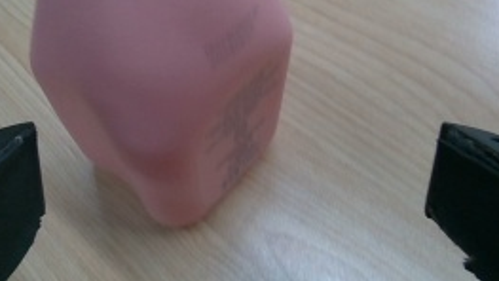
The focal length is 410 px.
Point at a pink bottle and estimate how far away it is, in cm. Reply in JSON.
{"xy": [162, 31], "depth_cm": 9.6}
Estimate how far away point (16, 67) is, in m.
0.219
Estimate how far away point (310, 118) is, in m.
0.188
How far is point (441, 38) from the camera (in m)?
0.211
